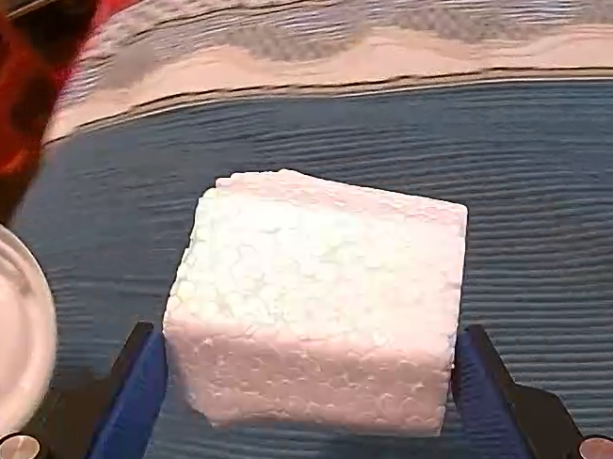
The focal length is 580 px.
How wide is the white styrofoam block where the fingers would close on it?
About 0.061 m, judging by the image.
What is the distance between the camera and the white styrofoam block?
0.116 m from the camera.
